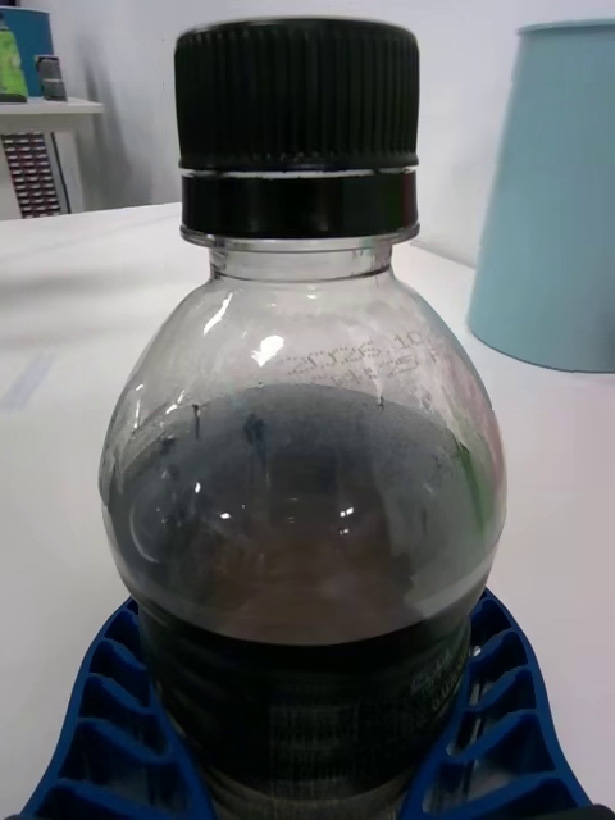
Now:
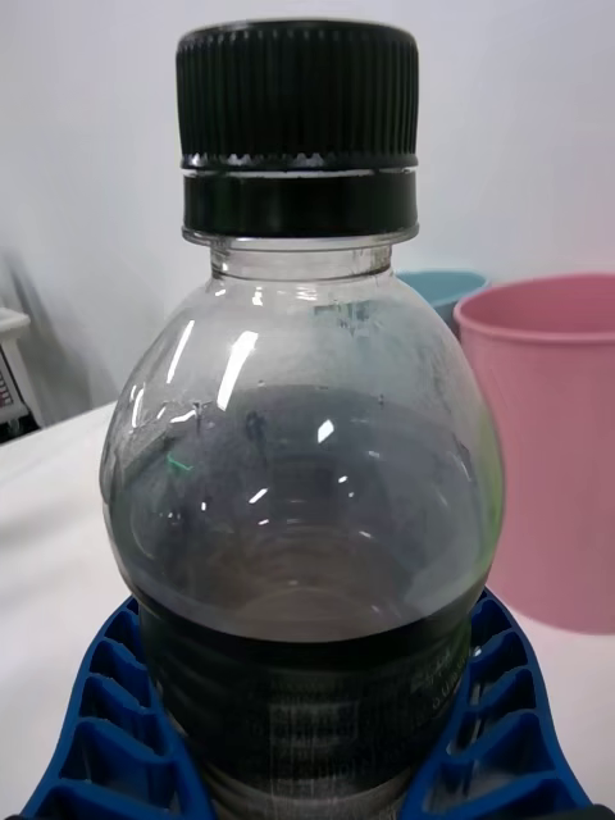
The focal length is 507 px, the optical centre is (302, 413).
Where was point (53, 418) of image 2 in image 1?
hidden
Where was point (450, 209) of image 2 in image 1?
out of view
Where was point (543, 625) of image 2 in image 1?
out of view
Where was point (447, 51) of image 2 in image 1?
out of view
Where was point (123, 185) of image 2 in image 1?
out of view
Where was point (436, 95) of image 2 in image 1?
out of view
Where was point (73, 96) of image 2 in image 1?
out of view
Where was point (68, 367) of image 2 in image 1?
[131, 181]
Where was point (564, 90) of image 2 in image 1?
out of view
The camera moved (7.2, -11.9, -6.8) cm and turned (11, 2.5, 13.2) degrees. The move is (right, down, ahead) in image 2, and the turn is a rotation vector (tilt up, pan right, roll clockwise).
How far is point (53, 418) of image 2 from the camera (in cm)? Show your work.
In image 1: hidden, so can't triangulate
Depth by eye ≈ 242.4 cm
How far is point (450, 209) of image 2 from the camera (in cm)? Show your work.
In image 1: out of view, so can't triangulate
Depth by eye ≈ 47.7 cm
